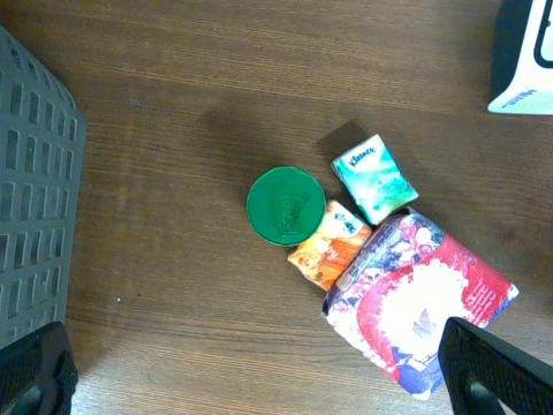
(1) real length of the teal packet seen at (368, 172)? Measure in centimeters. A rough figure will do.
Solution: 7
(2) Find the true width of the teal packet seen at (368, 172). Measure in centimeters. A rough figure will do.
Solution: 5
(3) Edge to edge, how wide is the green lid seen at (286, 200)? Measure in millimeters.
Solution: 65
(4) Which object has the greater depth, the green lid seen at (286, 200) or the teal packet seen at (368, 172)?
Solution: teal packet
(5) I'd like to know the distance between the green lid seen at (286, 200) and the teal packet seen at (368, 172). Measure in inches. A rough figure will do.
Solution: 4
